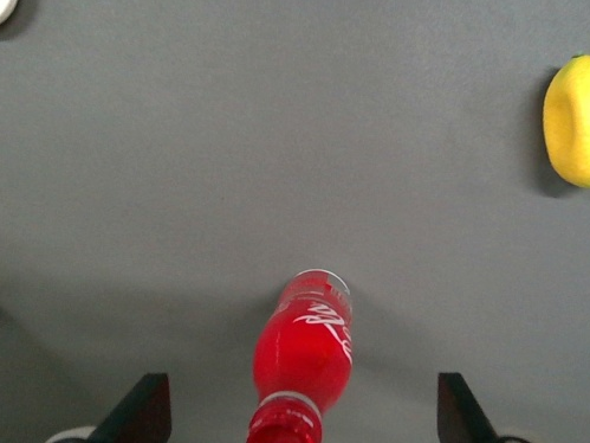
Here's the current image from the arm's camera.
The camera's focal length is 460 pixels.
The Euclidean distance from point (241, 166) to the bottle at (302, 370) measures 17.9 centimeters.
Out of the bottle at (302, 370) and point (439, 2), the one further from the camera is point (439, 2).
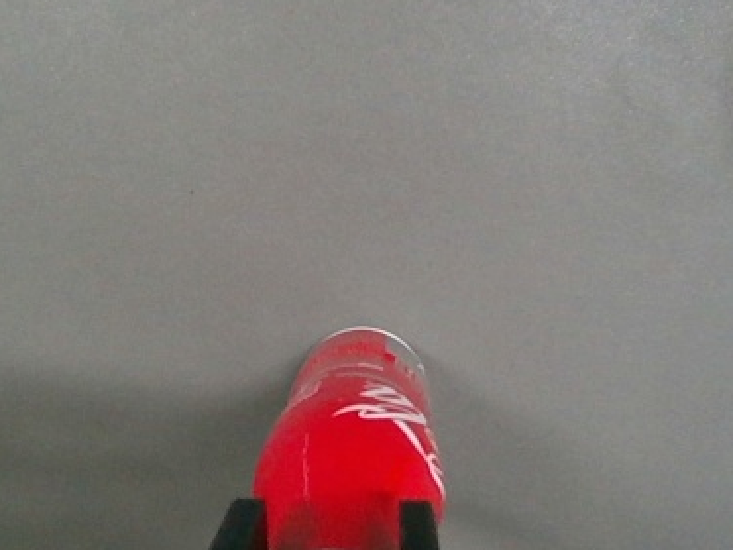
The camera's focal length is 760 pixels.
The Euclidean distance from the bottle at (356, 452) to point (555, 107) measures 17.7 centimeters.
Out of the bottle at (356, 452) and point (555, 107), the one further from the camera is point (555, 107).
